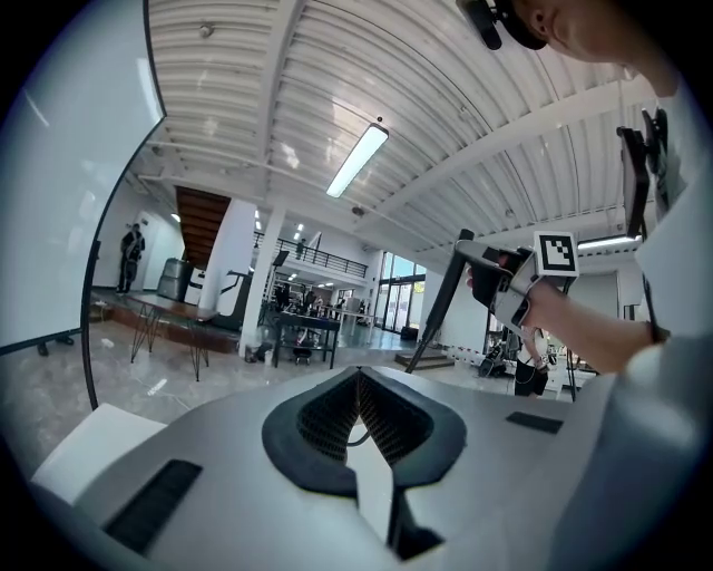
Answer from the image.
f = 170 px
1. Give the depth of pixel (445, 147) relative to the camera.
4.5 feet
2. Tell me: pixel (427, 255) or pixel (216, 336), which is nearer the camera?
pixel (216, 336)
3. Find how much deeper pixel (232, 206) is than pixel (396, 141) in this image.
3.6 feet
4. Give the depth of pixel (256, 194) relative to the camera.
8.3 feet
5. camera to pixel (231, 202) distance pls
8.3 feet
